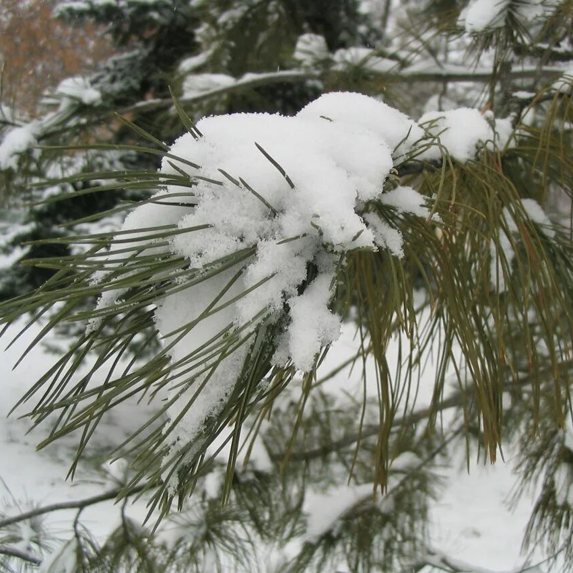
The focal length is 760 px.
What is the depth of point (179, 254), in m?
0.381
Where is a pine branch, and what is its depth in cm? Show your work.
Position in the image: (338, 71)
Edges: (122, 110), (561, 71)
Size in pixels = sqrt((561 - 122)^2 + (110 - 71)^2) = 441 px
Real size ≈ 47.7 cm
Depth = focal length * real size / size in pixels = 760 * 47.7 / 441 = 82.2 cm
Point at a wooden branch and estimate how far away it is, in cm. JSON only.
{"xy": [54, 508], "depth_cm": 75.1}
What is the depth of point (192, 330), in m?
0.387
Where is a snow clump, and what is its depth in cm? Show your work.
Position in the image: (277, 234)
Edges: (167, 412), (386, 105)
Size in pixels = sqrt((386 - 167)^2 + (412 - 105)^2) = 377 px
Real size ≈ 19.1 cm
Depth = focal length * real size / size in pixels = 760 * 19.1 / 377 = 38.5 cm
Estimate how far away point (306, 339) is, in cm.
36.6
